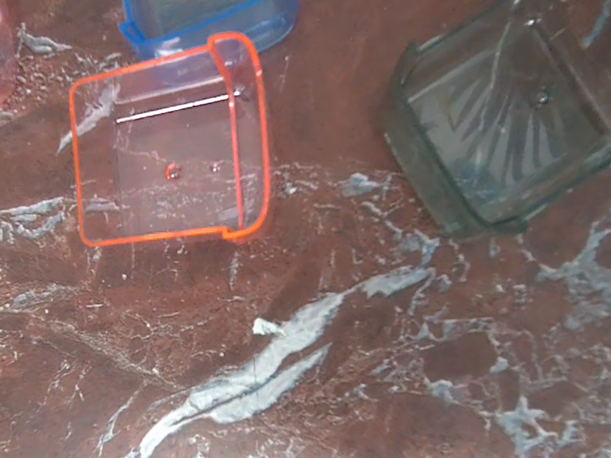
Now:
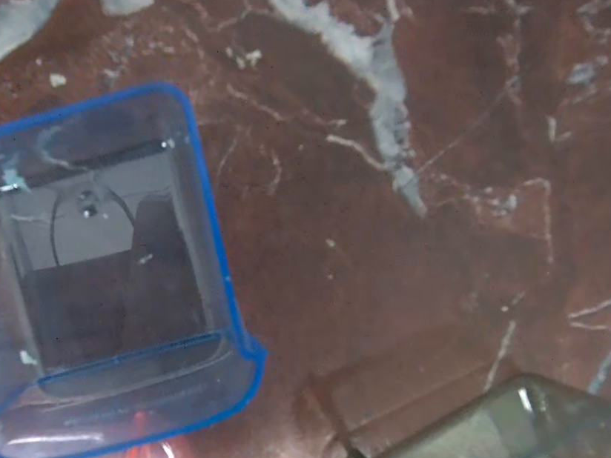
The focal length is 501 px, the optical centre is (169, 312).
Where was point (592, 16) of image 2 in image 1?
out of view
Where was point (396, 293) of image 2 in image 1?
out of view
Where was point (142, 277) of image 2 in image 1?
out of view
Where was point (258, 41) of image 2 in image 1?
out of view
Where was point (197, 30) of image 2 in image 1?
out of view
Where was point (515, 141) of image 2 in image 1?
out of view
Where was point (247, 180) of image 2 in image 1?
out of view
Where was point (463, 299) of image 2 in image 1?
out of view
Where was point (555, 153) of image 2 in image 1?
out of view
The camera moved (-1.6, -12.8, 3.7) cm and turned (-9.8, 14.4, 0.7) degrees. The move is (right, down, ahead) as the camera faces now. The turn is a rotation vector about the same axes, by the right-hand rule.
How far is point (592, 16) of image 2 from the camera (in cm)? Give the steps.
Same point in image 1: out of view, so can't triangulate
Depth by eye ≈ 10.9 cm
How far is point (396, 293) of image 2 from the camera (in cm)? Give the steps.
Same point in image 1: out of view, so can't triangulate
Depth by eye ≈ 12.0 cm
